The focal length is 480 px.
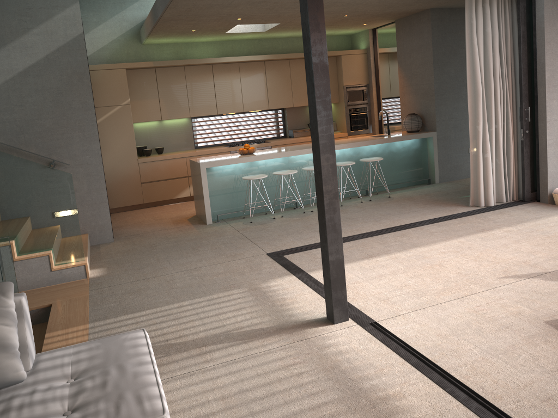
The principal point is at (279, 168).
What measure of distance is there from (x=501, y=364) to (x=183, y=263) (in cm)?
338

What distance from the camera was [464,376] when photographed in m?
2.76

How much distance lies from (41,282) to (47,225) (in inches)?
22.7

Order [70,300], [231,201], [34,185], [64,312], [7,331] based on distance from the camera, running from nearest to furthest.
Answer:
[7,331], [64,312], [70,300], [34,185], [231,201]

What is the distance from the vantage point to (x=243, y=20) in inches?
293

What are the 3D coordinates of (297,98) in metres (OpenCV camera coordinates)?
(0.38, -1.42, 9.73)

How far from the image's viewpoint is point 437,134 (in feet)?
27.1

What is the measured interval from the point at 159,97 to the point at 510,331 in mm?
7081

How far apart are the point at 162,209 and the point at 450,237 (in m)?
5.00

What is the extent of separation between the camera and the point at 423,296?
153 inches

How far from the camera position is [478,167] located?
6394 mm

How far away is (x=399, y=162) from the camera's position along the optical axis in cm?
824

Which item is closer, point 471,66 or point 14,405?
point 14,405

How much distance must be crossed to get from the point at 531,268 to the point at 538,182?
2.66 metres

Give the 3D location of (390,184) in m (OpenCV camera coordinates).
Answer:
(1.90, 0.27, 8.21)

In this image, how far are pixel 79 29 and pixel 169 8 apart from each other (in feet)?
3.84

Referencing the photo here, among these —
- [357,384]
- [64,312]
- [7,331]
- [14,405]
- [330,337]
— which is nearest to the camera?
[14,405]

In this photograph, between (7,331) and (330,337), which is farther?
(330,337)

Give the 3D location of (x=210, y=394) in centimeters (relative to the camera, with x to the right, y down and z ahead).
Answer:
(-40, 131, 279)

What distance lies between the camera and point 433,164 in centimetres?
832

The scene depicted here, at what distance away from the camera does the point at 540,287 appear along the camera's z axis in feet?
12.6

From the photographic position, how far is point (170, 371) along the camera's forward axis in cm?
308
